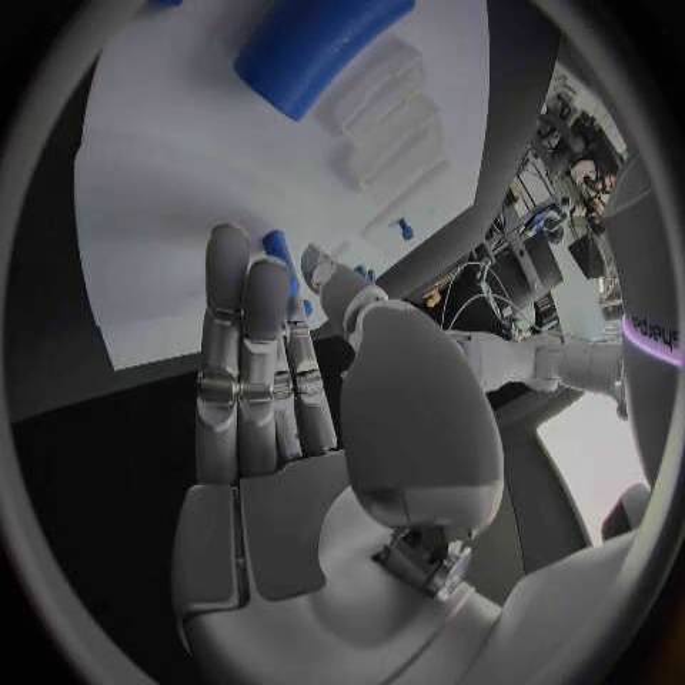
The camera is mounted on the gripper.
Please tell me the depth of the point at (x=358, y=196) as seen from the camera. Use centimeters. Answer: Depth: 14.5 cm.
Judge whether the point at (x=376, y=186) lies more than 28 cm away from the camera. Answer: no
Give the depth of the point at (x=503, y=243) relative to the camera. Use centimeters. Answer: Around 91.9 cm.
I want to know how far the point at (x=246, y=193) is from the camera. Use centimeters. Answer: It's roughly 9.6 cm from the lens.
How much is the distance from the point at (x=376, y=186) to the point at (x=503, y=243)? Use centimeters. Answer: My estimate is 137.7 cm.
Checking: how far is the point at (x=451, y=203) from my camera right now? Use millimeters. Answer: Around 216 mm.
